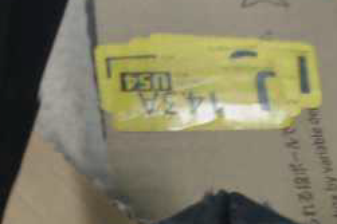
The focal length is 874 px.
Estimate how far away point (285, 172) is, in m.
0.224
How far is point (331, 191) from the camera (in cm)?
22.1
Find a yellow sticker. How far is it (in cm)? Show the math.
Position in the image: (207, 83)
Opposite edges: (98, 82), (320, 82)
Apparent span = 320 - 98 = 222 px
True span ≈ 6.1 cm
Distance from the camera = focal length · true span / apparent span = 874 · 6.1 / 222 = 24.0 cm
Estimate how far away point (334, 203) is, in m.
0.219
